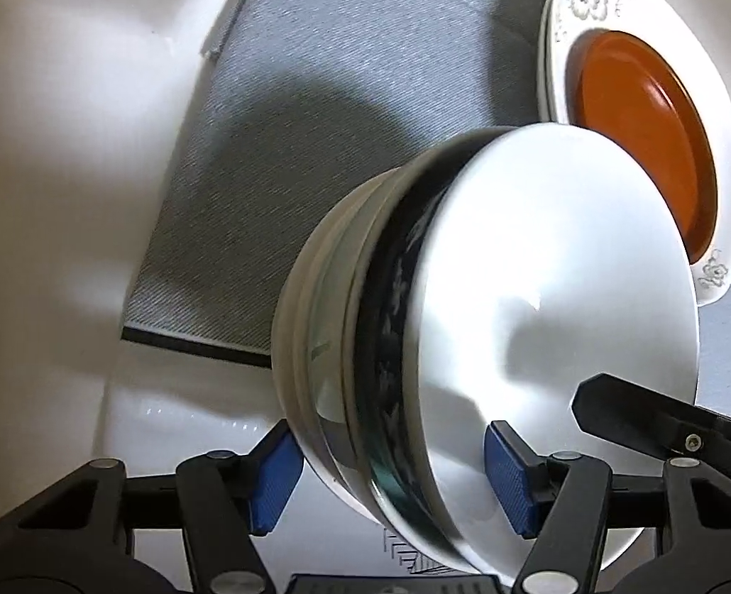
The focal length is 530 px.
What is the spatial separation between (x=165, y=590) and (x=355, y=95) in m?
0.208

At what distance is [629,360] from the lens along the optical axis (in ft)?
0.545

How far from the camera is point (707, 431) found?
120 millimetres

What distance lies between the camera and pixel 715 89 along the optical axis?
0.314m

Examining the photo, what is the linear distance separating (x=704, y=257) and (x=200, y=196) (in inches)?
11.96

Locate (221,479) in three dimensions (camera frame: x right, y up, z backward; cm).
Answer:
(-2.8, -3.4, -9.5)

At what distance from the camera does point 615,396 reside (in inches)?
5.61

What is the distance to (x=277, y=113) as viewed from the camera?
20.6 cm

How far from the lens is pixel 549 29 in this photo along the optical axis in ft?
0.777

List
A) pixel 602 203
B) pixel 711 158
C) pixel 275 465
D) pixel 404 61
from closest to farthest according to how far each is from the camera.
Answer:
pixel 275 465
pixel 602 203
pixel 404 61
pixel 711 158

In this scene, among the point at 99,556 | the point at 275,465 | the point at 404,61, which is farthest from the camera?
the point at 404,61

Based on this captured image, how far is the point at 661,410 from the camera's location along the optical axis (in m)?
0.129

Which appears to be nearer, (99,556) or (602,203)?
(99,556)

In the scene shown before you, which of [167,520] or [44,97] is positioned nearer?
[167,520]

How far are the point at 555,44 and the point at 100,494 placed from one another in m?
0.269

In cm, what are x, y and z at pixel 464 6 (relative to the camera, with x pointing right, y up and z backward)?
(5.1, 15.7, -25.3)

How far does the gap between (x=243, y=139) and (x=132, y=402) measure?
0.107 meters

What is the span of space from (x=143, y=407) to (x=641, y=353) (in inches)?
6.93

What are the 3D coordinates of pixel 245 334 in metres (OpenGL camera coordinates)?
(-0.045, -0.014, -0.195)

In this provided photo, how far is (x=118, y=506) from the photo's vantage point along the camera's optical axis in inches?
3.17

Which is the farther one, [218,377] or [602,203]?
[218,377]

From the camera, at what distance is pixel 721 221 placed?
311 mm

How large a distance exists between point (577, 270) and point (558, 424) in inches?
2.05
